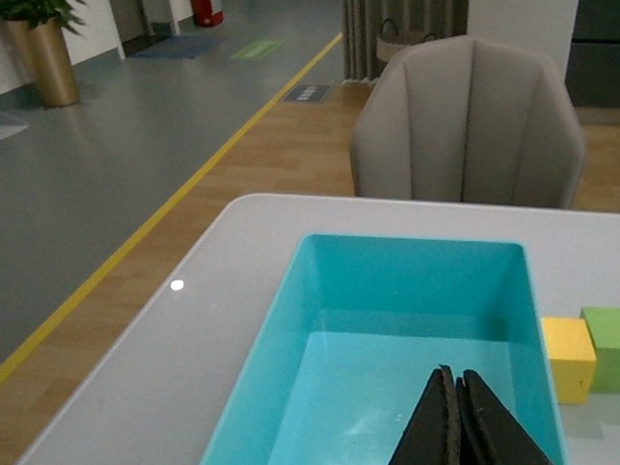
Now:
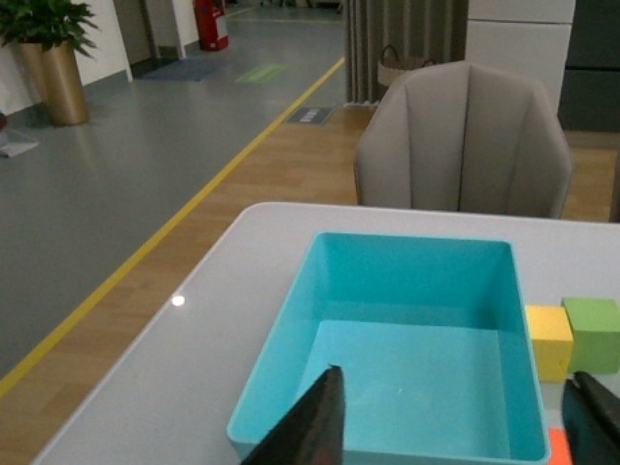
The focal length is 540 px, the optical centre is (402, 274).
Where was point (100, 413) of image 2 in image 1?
[60, 446]
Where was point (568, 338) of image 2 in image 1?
[590, 358]
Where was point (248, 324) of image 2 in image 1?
[230, 336]
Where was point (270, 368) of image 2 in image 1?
[247, 402]
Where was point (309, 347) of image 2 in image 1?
[297, 364]
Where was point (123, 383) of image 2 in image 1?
[88, 409]
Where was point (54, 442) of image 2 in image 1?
out of view
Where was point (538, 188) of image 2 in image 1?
[549, 174]
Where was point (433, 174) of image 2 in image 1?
[435, 160]
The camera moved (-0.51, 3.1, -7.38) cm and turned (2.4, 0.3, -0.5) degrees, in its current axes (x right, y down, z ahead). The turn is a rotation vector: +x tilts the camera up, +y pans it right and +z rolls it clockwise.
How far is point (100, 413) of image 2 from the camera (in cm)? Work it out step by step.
Same point in image 1: (60, 446)
Lens distortion: small
Corrected for the turn = (60, 446) rotated by (-2.4, -0.3, 0.5) degrees = (49, 469)
Disparity in y = 469 - 413 = 56 px
Pixels from centre = 469 - 274 = 195 px
Depth = (focal length * move down - pixels from centre * move ahead) / disparity = (540 * 3.1 - 195 * (-7.38)) / 56 = (1674 - (-1439.1)) / 56 = 3113.1 / 56 = 55.6 cm
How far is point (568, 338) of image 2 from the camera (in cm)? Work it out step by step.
Same point in image 1: (590, 358)
Lens distortion: small
Corrected for the turn = (590, 358) rotated by (-2.4, -0.3, 0.5) degrees = (587, 383)
Disparity in y = 383 - 338 = 45 px
Pixels from centre = 383 - 274 = 109 px
Depth = (focal length * move down - pixels from centre * move ahead) / disparity = (540 * 3.1 - 109 * (-7.38)) / 45 = (1674 - (-804.42)) / 45 = 2478.42 / 45 = 55.1 cm
